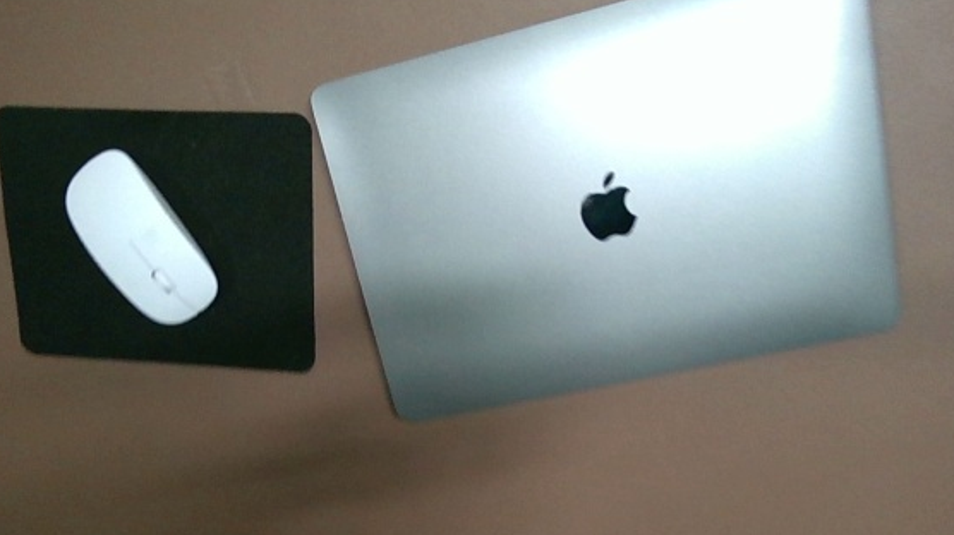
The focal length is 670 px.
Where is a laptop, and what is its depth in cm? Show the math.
Position in the image: (625, 191)
Edges: (358, 271), (881, 130)
Size in the image = sqrt((881 - 358)**2 + (271 - 130)**2) = 542 px
Physical size ~ 30.6 cm
Depth = focal length * physical size / size in the image = 670 * 30.6 / 542 = 37.8 cm
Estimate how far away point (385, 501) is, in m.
0.451
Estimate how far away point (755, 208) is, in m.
0.377
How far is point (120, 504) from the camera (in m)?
0.473
